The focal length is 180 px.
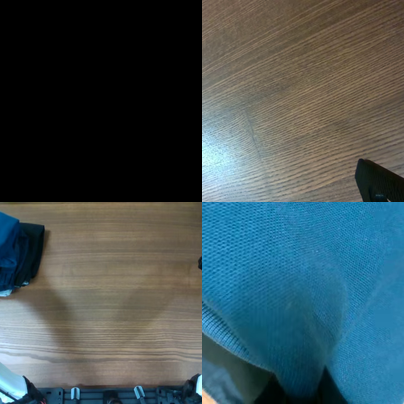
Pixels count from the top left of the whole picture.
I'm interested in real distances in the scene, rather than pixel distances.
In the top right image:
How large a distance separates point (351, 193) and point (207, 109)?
0.175 metres

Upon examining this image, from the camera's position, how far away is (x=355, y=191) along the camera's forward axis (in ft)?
0.566

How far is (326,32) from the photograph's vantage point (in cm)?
18.7

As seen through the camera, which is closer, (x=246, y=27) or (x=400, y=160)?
(x=400, y=160)

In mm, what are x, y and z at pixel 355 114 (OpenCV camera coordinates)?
(48, 12, 178)

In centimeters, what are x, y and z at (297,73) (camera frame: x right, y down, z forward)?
(-0.7, -2.9, 18.9)

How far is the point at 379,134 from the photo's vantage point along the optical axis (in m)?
0.174

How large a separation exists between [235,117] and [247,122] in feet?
0.054

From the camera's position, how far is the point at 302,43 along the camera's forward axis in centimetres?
19.0

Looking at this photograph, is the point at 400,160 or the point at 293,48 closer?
the point at 400,160

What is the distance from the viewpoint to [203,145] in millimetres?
199

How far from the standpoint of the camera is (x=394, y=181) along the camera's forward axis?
75 millimetres

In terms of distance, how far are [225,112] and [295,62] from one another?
0.097 m

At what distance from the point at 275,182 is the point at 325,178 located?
0.163ft

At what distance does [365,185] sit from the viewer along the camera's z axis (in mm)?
94

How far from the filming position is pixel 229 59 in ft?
0.662
